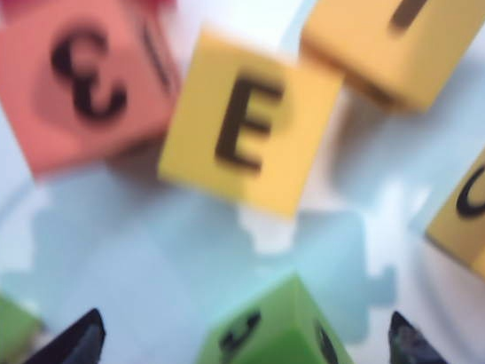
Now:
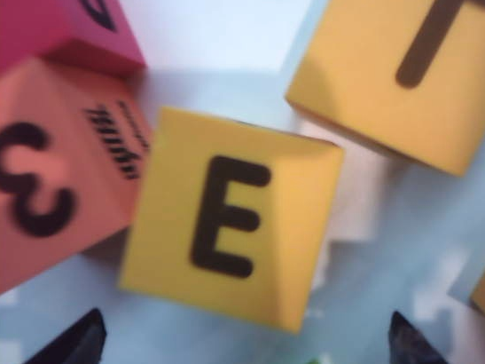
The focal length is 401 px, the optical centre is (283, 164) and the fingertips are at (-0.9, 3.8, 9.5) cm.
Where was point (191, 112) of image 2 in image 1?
[226, 33]
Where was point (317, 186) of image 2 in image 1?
[319, 103]
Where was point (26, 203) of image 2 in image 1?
[84, 94]
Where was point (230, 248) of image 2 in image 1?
[247, 144]
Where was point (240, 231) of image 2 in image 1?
[256, 132]
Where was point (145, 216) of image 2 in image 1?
[183, 114]
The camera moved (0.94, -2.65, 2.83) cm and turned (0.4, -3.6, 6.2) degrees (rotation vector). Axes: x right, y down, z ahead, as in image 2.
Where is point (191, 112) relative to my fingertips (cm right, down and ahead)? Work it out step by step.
Same point in image 1: (226, 33)
Lens distortion: small
Corrected for the turn = (226, 33) rotated by (-0.4, 3.6, -6.2) degrees = (238, 43)
Shift in y = 43 - 112 = -69 px
Pixels from centre = 43 - 164 = -121 px
Depth = (focal length * move down - pixels from centre * move ahead) / shift = (401 * (-2.65) - (-121) * 2.83) / (-69) = (-1062.65 - (-342.43)) / (-69) = -720.22 / (-69) = 10.4 cm
Right of the camera = (x - centre x) * depth / focal length = (191 - 283) * 10.4 / 401 = -2.4 cm
Down from the camera = (y - centre y) * depth / focal length = (112 - 164) * 10.4 / 401 = -1.3 cm
From the fingertips = (right, down, depth) - fingertips = (-2.4, -1.3, 10.4) - (-0.9, 3.8, 9.5) = (-1.5, -5.1, 0.9) cm
Between the fingers? no
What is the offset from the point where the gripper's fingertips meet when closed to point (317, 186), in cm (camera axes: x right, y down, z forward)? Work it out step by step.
Same point in image 1: (319, 103)
Lens distortion: small
Corrected for the turn = (319, 103) rotated by (-0.4, 3.6, -6.2) degrees = (338, 101)
Shift in y = 101 - 186 = -85 px
Pixels from centre = 101 - 164 = -63 px
Depth = (focal length * move down - pixels from centre * move ahead) / shift = (401 * (-2.65) - (-63) * 2.83) / (-85) = (-1062.65 - (-178.29)) / (-85) = -884.36 / (-85) = 10.4 cm
Right of the camera = (x - centre x) * depth / focal length = (317 - 283) * 10.4 / 401 = 0.9 cm
Down from the camera = (y - centre y) * depth / focal length = (186 - 164) * 10.4 / 401 = 0.6 cm
From the fingertips = (right, down, depth) - fingertips = (0.9, 0.6, 10.4) - (-0.9, 3.8, 9.5) = (1.8, -3.2, 0.9) cm
Between the fingers? no
